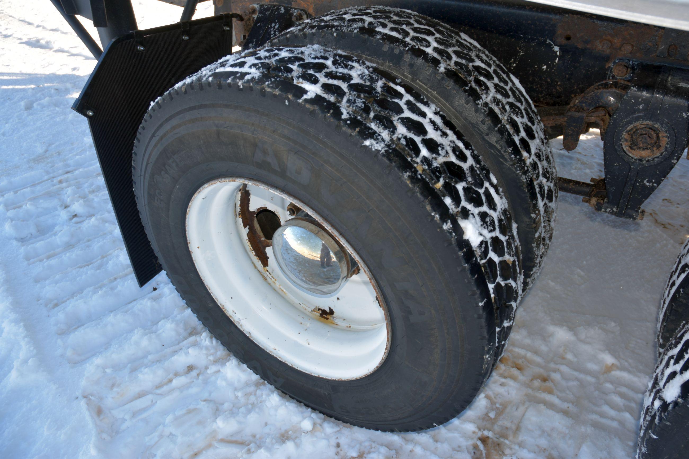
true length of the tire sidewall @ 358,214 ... 3.3 feet
